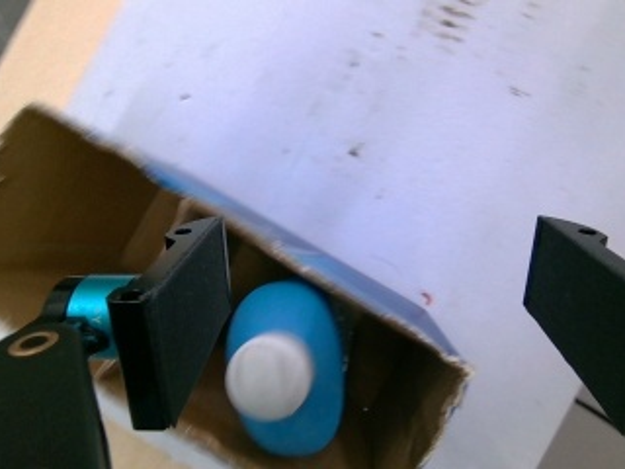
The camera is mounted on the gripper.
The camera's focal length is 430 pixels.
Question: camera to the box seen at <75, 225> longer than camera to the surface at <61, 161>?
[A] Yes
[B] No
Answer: [A] Yes

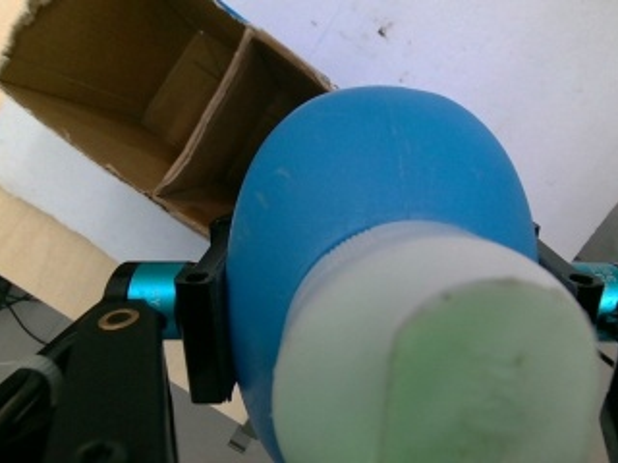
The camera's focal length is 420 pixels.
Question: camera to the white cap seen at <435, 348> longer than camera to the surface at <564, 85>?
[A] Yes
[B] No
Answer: [B] No

